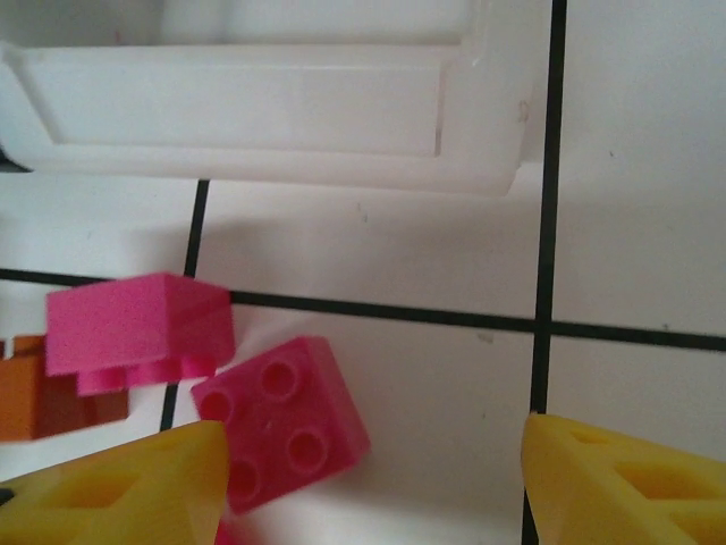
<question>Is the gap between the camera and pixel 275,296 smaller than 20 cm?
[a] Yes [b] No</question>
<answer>[a] Yes</answer>
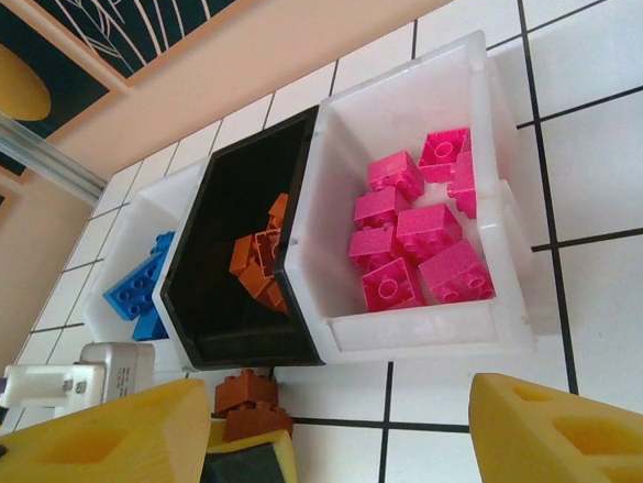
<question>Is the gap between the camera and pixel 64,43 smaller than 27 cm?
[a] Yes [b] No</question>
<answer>[b] No</answer>
